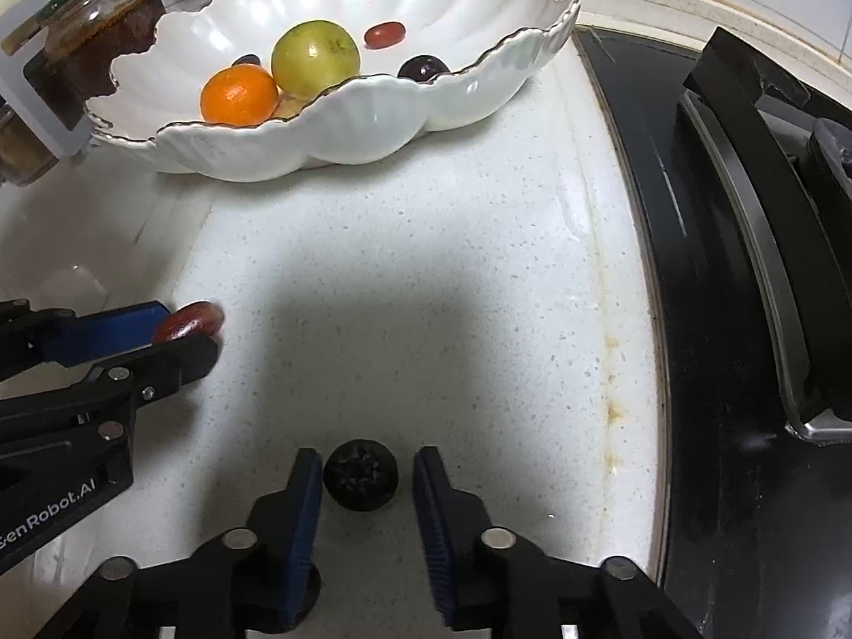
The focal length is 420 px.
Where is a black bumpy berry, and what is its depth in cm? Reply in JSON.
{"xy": [361, 476], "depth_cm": 11.8}
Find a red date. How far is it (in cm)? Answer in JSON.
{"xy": [384, 35], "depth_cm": 22.0}
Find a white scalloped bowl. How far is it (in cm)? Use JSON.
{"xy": [380, 129], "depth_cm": 13.4}
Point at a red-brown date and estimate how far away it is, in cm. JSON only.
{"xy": [190, 319], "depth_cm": 15.6}
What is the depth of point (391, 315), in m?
0.15
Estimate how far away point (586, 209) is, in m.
0.15
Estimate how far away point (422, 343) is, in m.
0.15
